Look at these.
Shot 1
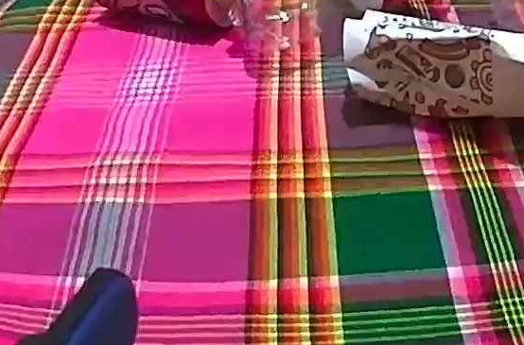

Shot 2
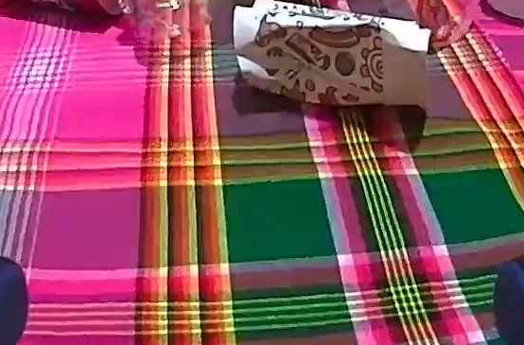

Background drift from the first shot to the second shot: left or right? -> left
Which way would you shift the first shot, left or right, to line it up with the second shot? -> left
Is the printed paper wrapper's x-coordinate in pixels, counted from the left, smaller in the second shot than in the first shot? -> yes
